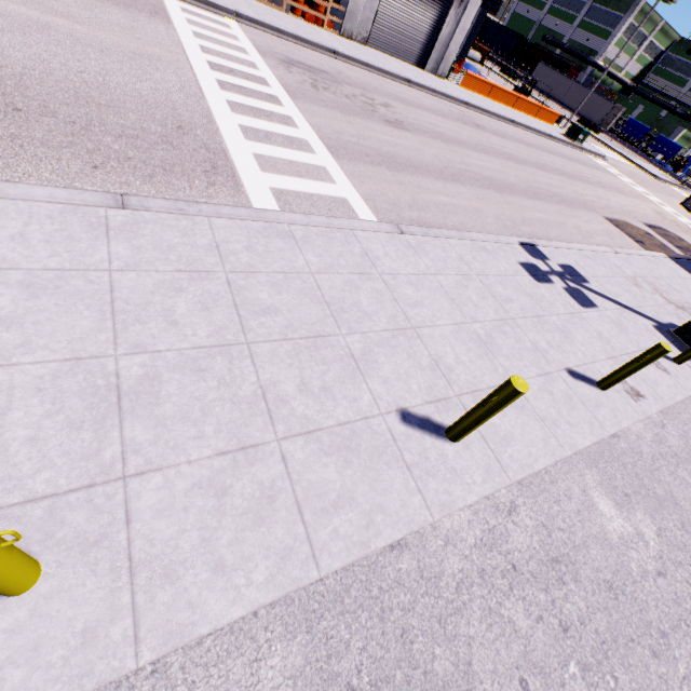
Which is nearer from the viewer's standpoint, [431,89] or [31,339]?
[31,339]

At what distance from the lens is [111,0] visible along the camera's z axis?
429 inches

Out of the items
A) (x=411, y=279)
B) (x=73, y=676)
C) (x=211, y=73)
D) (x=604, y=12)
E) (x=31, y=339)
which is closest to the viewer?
(x=73, y=676)

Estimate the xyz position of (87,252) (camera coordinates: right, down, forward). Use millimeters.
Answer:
(-3048, -1106, 4090)

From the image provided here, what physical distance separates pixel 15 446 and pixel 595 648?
5.57 m

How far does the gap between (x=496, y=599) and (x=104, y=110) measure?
9904 millimetres

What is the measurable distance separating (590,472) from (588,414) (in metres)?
1.06

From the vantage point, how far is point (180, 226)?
4969 millimetres

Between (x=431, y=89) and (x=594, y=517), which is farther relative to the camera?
(x=431, y=89)

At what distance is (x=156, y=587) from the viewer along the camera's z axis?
2455mm

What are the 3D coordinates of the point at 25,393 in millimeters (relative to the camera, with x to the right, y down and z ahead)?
(-2715, 407, 2930)

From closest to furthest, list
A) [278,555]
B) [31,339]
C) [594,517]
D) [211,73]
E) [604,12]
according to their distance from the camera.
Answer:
[278,555], [31,339], [594,517], [211,73], [604,12]

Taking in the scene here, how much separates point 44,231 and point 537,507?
678 cm

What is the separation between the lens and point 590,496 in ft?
15.5

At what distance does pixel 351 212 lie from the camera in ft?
25.3

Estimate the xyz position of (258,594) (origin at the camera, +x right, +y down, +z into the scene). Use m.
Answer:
(-0.66, 1.90, 2.64)

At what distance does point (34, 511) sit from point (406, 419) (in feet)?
11.4

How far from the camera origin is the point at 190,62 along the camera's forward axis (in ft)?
32.7

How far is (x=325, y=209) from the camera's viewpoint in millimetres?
7340

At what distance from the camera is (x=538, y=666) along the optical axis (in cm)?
315

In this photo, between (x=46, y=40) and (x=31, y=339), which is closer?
(x=31, y=339)

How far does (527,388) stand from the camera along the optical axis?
3479 mm

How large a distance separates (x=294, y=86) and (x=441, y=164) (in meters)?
5.82
